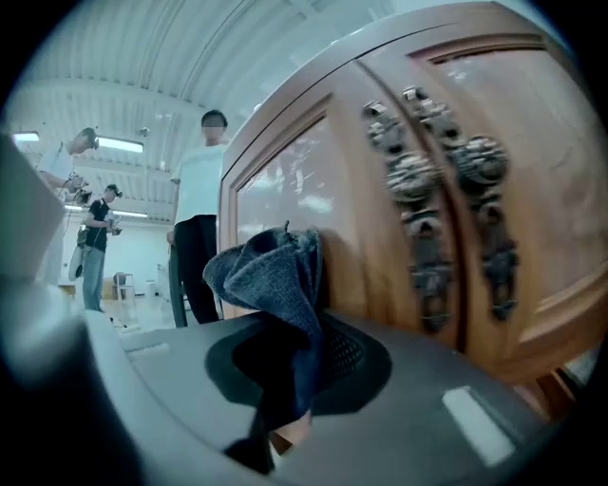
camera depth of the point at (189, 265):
60.5 centimetres.
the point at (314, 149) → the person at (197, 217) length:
75.7 centimetres.
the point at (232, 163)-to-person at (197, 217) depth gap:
41.0 centimetres.
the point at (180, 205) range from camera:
64.5 centimetres.
